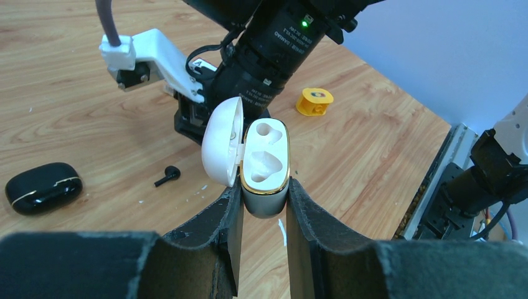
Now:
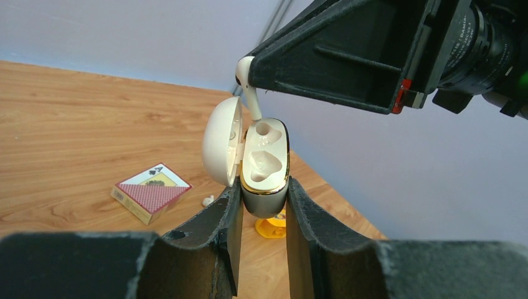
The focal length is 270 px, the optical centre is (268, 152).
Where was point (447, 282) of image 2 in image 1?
on the gripper
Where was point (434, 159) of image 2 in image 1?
[494, 13]
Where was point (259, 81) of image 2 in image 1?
moved
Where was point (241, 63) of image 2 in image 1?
moved
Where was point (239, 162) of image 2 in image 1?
moved
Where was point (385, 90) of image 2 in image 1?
moved
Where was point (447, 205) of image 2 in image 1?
[503, 67]
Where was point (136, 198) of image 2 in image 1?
hidden
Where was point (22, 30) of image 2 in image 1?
out of view
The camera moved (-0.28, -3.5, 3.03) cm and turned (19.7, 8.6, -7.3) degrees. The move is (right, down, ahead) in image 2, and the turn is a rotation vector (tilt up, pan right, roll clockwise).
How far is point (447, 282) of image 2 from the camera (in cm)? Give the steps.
Match in image 1: it moves with the camera, so can't triangulate
Depth by eye ≈ 3.8 cm
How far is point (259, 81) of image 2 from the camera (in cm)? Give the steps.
Match in image 1: it moved, so can't triangulate
Depth by eye ≈ 12.6 cm
